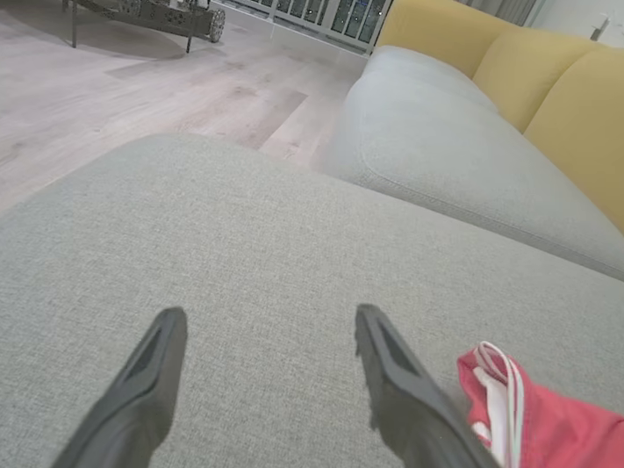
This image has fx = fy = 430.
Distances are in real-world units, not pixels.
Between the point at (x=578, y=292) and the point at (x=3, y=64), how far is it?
183.8 cm
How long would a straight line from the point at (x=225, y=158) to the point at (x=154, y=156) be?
7.6 cm
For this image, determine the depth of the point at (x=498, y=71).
234.0 cm
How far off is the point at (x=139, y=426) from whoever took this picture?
6.9 cm
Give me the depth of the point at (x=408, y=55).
241.6 cm
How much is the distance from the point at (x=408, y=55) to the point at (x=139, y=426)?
259.2 cm
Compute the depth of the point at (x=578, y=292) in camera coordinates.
43.7 cm
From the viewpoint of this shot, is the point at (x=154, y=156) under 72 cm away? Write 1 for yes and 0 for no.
1
